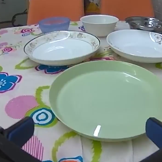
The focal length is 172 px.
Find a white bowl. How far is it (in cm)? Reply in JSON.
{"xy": [99, 24], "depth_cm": 46.0}
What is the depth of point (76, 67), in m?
0.313
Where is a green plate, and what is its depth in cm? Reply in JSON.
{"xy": [109, 98], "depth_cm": 26.7}
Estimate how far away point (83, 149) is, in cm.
18.9
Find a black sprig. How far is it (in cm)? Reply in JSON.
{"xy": [158, 38], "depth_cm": 44.5}
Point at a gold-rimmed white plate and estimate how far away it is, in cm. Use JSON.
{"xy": [62, 48], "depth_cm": 42.3}
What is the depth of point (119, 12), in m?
1.051
